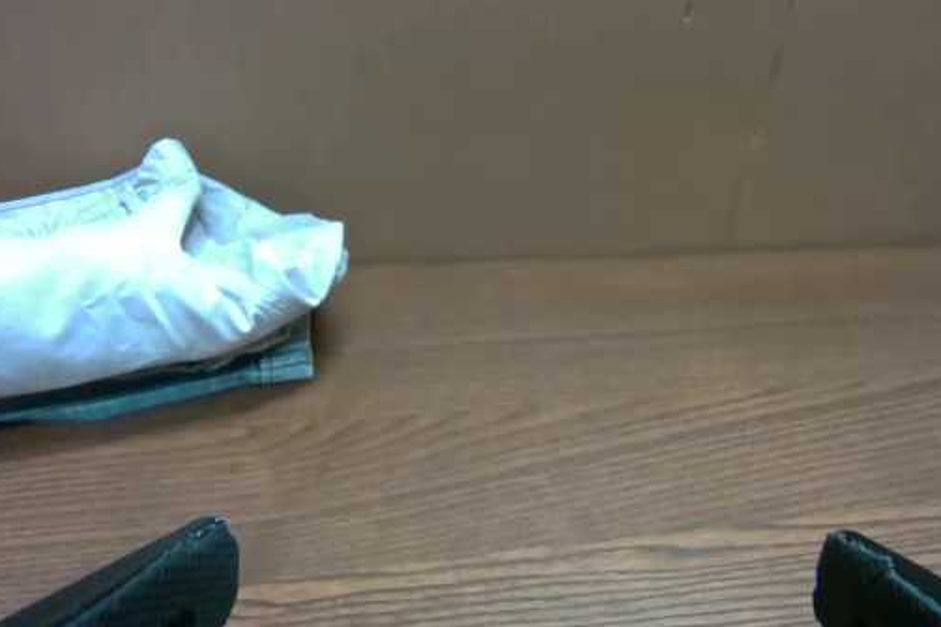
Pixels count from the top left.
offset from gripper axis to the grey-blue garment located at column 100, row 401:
left 27.0 centimeters / down 12.8 centimeters
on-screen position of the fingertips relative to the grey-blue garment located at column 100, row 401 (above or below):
below
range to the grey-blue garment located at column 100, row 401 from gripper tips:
38.9 centimeters
